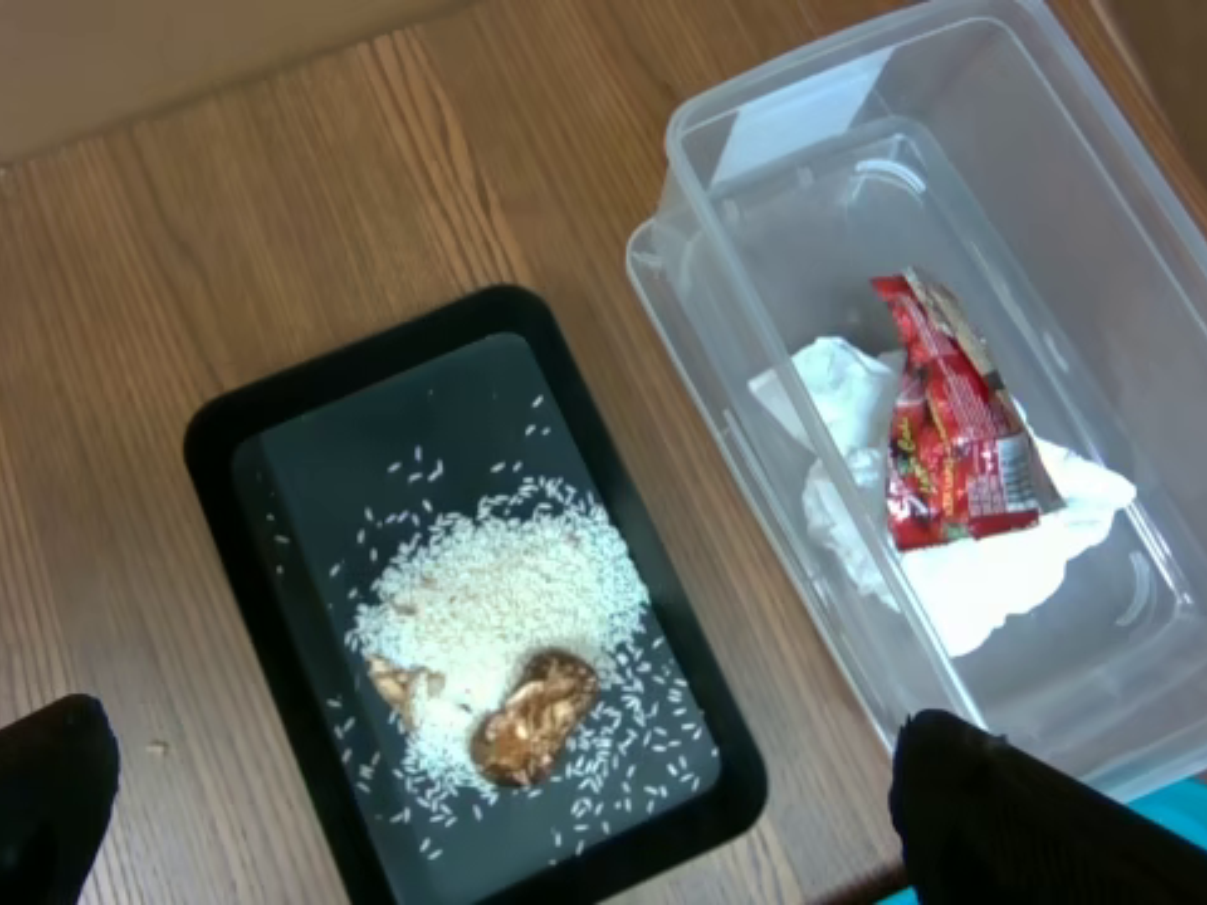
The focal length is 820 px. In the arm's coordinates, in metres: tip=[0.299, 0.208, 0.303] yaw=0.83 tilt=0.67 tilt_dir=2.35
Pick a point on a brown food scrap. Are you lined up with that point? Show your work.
Brown food scrap: pixel (519, 740)
Going straight down, the gripper lands at: (476, 661)
Error right in the image ≈ 0.020 m
Error up in the image ≈ -0.036 m
Image right, in the arm's axes = (cos(yaw), sin(yaw)) = (cos(0.83), sin(0.83)) = (0.675, 0.738)
Image up, in the arm's axes = (-sin(yaw), cos(yaw)) = (-0.738, 0.675)
Move = error right × image right + error up × image up = 0.020 × (0.675, 0.738) + (-0.036) × (-0.738, 0.675) = (0.040, -0.010) m
Goal = tip + move = (0.299, 0.208) + (0.040, -0.010) = (0.339, 0.198) m
Length of the move = √(0.040² + (-0.010)²) = 0.041 m
Lined up (within 0.02 m)? 0.041 ≥ 0.02, so no
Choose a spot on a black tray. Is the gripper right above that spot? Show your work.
Black tray: pixel (458, 385)
Going straight down, the gripper lands at: (476, 661)
Error right in the image ≈ -0.012 m
Error up in the image ≈ 0.138 m
Image right, in the arm's axes = (cos(yaw), sin(yaw)) = (cos(0.83), sin(0.83)) = (0.675, 0.738)
Image up, in the arm's axes = (-sin(yaw), cos(yaw)) = (-0.738, 0.675)
Move = error right × image right + error up × image up = -0.012 × (0.675, 0.738) + 0.138 × (-0.738, 0.675) = (-0.110, 0.084) m
Goal = tip + move = (0.299, 0.208) + (-0.110, 0.084) = (0.189, 0.292) m
Length of the move = √((-0.110)² + 0.084²) = 0.138 m
Lined up (within 0.02 m)? 0.138 ≥ 0.02, so no
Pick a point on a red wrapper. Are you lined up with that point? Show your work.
Red wrapper: pixel (966, 486)
Going straight down, the gripper lands at: (476, 661)
Error right in the image ≈ 0.215 m
Error up in the image ≈ 0.079 m
Image right, in the arm's axes = (cos(yaw), sin(yaw)) = (cos(0.83), sin(0.83)) = (0.675, 0.738)
Image up, in the arm's axes = (-sin(yaw), cos(yaw)) = (-0.738, 0.675)
Move = error right × image right + error up × image up = 0.215 × (0.675, 0.738) + 0.079 × (-0.738, 0.675) = (0.087, 0.212) m
Goal = tip + move = (0.299, 0.208) + (0.087, 0.212) = (0.386, 0.420) m
Length of the move = √(0.087² + 0.212²) = 0.229 m
Lined up (within 0.02 m)? 0.229 ≥ 0.02, so no
